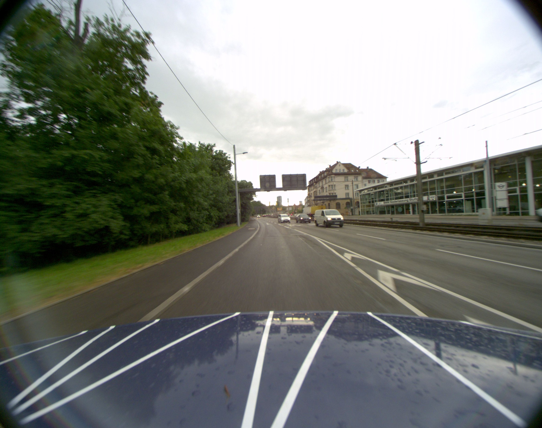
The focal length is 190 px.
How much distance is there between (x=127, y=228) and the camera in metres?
9.23

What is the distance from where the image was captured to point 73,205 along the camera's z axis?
27.5 feet

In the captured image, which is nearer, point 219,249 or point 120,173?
point 219,249

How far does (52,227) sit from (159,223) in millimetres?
5839

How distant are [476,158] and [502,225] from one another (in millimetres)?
23577

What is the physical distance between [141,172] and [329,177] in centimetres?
7245

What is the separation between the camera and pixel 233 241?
462 inches

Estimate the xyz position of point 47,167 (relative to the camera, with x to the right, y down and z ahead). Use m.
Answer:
(-9.74, -2.09, 8.26)

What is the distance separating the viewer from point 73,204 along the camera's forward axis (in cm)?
832

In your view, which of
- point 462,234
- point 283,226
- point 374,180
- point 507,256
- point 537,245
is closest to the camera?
point 507,256

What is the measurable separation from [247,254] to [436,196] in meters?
41.7

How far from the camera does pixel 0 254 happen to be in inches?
260

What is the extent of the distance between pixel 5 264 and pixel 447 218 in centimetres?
3977

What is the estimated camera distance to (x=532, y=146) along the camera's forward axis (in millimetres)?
24390

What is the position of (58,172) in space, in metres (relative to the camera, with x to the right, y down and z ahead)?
(-10.30, -2.10, 9.15)

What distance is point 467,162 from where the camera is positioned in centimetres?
3048

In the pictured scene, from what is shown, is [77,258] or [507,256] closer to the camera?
[507,256]

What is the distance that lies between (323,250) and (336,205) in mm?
70396

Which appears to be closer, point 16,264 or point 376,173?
point 16,264

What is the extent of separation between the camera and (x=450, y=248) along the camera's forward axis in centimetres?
793

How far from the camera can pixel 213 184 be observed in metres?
27.2

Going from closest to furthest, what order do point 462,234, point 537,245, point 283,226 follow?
point 537,245 < point 462,234 < point 283,226

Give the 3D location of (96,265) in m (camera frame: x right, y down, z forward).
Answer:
(-6.92, 1.95, 7.52)
